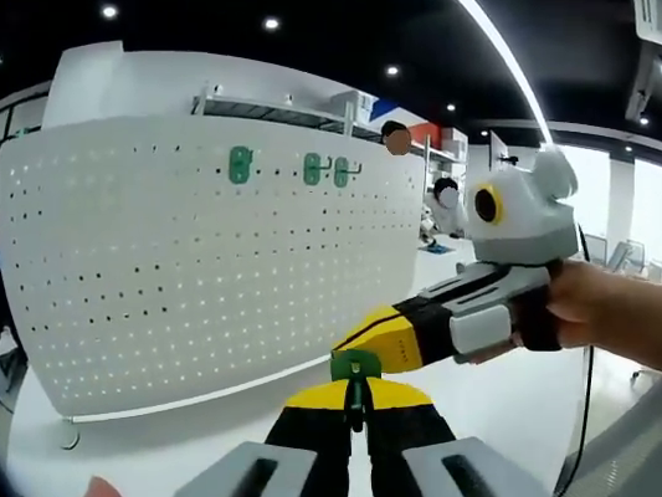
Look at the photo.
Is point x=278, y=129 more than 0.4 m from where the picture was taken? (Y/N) N
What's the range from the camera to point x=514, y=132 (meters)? About 3.982 m from the camera.
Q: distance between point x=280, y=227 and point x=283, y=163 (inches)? Best guess: 3.3 in.
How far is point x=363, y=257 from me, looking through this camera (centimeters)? Looks like 44.3 cm.
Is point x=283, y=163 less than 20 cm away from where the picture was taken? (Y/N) N
